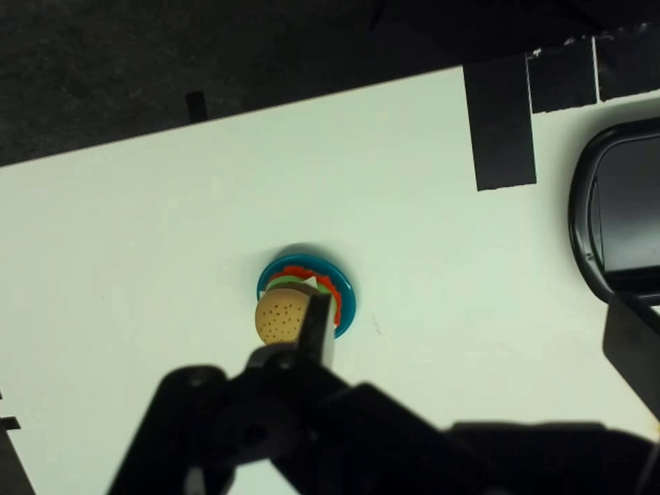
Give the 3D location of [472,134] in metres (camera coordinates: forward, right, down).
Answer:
(0.421, 0.121, -0.096)

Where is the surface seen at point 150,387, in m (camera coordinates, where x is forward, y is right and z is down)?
(0.588, -0.202, 0.159)

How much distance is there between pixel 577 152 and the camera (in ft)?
1.329

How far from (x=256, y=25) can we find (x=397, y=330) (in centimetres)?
97.4

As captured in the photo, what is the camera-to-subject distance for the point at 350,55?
3.890 ft

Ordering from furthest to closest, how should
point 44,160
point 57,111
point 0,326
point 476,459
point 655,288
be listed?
point 57,111, point 0,326, point 44,160, point 655,288, point 476,459

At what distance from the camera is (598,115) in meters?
0.393

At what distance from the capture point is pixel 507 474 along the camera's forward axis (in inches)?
3.01

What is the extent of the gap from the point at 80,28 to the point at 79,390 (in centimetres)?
106.4

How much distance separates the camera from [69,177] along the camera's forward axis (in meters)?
0.525

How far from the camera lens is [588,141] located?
0.400 meters

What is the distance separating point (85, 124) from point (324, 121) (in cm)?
117.6

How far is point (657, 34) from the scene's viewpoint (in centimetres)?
36.5

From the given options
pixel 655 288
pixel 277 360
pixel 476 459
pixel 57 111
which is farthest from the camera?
pixel 57 111

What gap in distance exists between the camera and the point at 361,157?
1.474 feet

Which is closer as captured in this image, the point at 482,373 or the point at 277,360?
the point at 277,360

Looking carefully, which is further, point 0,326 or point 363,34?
point 363,34

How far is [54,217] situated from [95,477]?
0.335 meters

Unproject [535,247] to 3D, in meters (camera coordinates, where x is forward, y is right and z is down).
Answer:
(0.438, 0.183, 0.000)

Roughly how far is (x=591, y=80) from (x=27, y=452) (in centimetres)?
75.5

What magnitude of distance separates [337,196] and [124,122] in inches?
43.32

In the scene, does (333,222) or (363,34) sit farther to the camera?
(363,34)

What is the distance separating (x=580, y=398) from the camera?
0.473 metres
